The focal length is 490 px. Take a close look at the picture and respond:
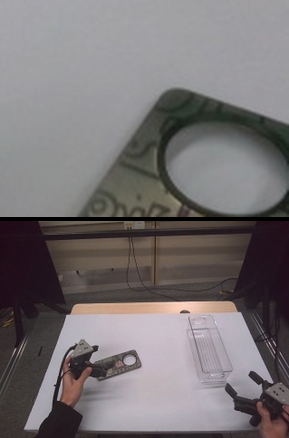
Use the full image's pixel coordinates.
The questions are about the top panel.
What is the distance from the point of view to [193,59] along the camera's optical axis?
0.865ft

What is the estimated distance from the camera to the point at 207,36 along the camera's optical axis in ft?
0.914

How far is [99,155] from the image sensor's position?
21.1cm

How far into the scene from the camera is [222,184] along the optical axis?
8.03 inches

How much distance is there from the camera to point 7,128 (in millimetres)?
218

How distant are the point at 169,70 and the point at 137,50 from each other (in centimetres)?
2.3

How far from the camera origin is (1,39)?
0.868ft

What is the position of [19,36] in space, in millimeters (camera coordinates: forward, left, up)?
(268, 70, 40)

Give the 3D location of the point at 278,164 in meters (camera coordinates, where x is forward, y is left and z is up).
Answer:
(0.214, -0.058, -0.024)

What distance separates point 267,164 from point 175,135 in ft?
0.139

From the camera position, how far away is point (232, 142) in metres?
0.221

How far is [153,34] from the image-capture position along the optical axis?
0.908 feet

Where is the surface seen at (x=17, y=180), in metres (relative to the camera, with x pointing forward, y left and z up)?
(0.198, 0.053, -0.030)

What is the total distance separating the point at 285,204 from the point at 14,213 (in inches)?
4.06

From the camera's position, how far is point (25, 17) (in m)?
0.282
